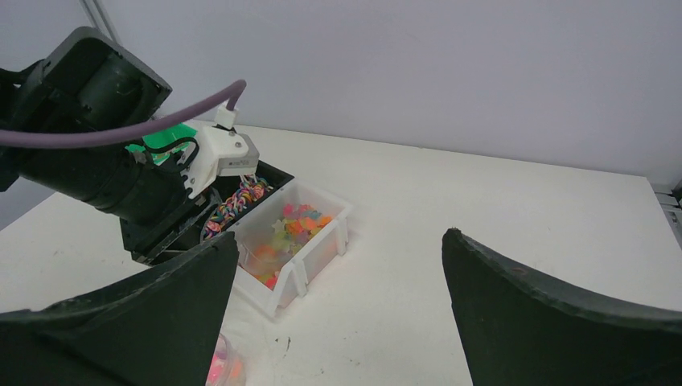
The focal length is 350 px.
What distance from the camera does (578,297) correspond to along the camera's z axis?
7.6cm

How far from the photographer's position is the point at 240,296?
49.1 centimetres

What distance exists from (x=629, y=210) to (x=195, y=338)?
68.6 centimetres

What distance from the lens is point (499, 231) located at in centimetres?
54.6

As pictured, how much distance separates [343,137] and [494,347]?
706mm

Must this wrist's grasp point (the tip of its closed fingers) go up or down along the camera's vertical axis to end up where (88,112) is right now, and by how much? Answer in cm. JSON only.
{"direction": "up", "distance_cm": 7.7}

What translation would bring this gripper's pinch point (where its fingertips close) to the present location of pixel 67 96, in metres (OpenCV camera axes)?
(-0.189, -0.087, 0.089)

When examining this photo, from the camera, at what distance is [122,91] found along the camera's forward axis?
0.251 metres

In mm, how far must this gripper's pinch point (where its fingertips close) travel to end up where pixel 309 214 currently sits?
406

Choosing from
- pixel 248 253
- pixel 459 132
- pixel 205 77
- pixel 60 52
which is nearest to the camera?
pixel 60 52

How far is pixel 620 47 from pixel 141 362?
0.659 m

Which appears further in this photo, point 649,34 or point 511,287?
point 649,34

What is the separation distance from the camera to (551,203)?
583 millimetres

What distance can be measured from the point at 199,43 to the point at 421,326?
0.705 meters

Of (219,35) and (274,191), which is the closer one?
(274,191)

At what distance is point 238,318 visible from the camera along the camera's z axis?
46.6 centimetres

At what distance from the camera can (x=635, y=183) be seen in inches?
23.79

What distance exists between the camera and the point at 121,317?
71 millimetres

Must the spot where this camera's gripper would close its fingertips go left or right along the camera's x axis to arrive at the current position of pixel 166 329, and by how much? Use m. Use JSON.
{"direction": "left", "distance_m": 0.044}

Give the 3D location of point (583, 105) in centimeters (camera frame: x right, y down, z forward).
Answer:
(39.6, -14.8, 56.3)

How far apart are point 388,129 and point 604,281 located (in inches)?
17.50

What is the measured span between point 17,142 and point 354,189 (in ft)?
1.595

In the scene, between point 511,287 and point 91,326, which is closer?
point 91,326

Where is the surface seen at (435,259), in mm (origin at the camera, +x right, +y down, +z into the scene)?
(139, 94, 514)

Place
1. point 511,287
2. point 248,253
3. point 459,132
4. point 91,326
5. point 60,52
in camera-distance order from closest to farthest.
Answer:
point 91,326, point 511,287, point 60,52, point 248,253, point 459,132

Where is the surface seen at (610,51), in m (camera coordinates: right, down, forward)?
(0.392, -0.211, 0.500)

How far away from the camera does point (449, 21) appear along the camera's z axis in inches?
21.48
